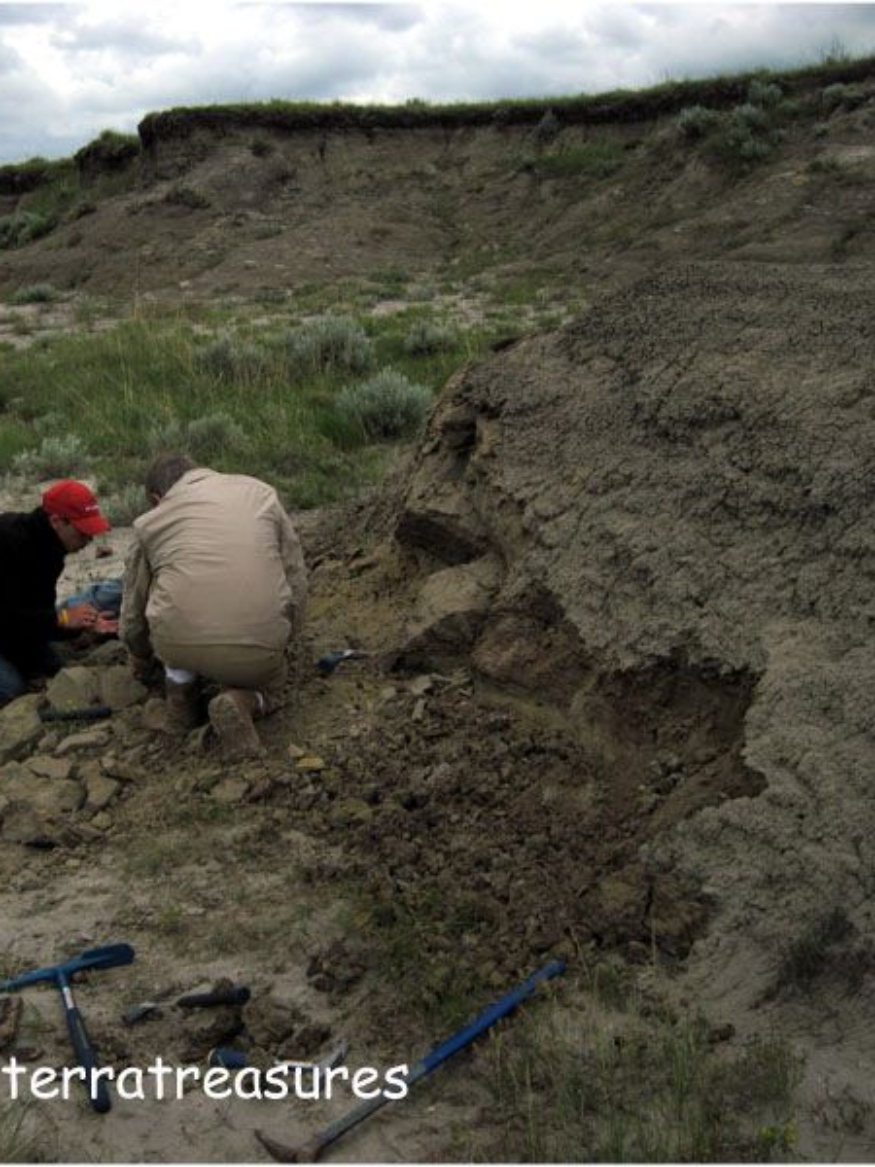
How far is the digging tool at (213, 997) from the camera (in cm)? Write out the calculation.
Edge pixels: (176, 1000), (251, 994)
Physical size parallel to the image plane ≈ 21.1 cm
Size in pixels = √((251 − 176)² + (1000 − 994)²) = 75 px
Focal length ≈ 1330 px
Depth = focal length × physical size / size in pixels = 1330 × 21.1 / 75 = 374.2 cm
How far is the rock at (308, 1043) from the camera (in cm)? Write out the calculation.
Edge pixels: (280, 1040), (329, 1040)
Physical size parallel to the image plane ≈ 13.3 cm
Size in pixels = 329 − 280 = 49 px
Depth = focal length × physical size / size in pixels = 1330 × 13.3 / 49 = 361.0 cm
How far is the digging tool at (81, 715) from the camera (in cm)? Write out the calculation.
Edge pixels: (41, 716), (113, 713)
Physical size parallel to the image plane ≈ 31.5 cm
Size in pixels = √((113 − 41)² + (716 − 713)²) = 72 px
Depth = focal length × physical size / size in pixels = 1330 × 31.5 / 72 = 581.9 cm
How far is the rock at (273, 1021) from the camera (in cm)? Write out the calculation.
Edge pixels: (283, 1001), (251, 1046)
Physical size parallel to the image plane ≈ 15.3 cm
Size in pixels = √((283 − 251)² + (1046 − 1001)²) = 55 px
Depth = focal length × physical size / size in pixels = 1330 × 15.3 / 55 = 370.0 cm
